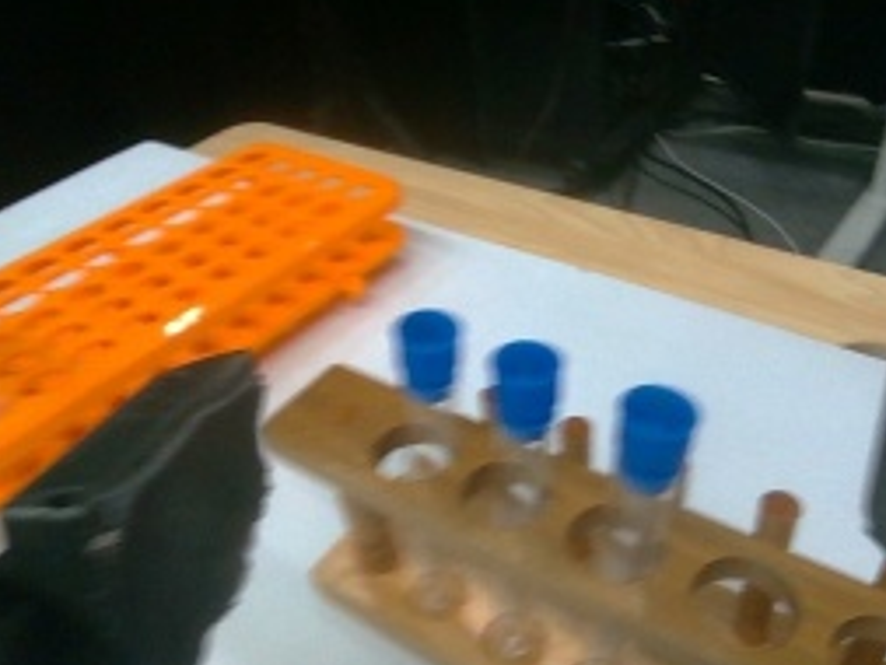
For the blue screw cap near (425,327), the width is 0.5 in.
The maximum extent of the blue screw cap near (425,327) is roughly 0.9 in.
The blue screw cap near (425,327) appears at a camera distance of 7.1 in.
